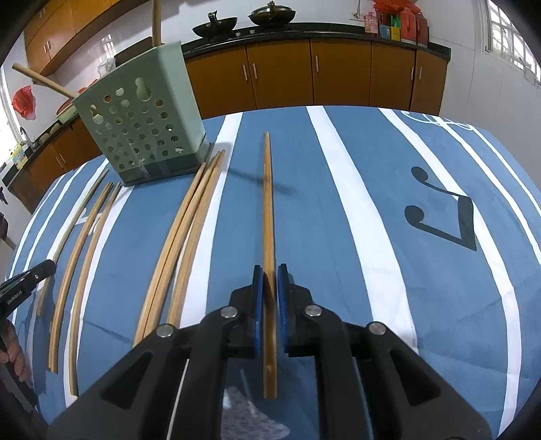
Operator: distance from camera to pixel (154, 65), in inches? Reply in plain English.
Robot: Pixel (154, 65) appears at a camera distance of 4.6 in.
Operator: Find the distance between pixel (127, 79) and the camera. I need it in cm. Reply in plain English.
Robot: Pixel (127, 79) is at a depth of 12.0 cm.
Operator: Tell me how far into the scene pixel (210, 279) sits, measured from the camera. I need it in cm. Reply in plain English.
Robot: Measured from the camera, pixel (210, 279) is 13.5 cm away.
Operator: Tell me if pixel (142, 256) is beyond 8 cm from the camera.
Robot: yes
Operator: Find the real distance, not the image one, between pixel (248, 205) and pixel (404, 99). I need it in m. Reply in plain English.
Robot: A string stretched from pixel (248, 205) to pixel (404, 99) would measure 1.653 m.
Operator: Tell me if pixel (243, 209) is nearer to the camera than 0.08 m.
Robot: no
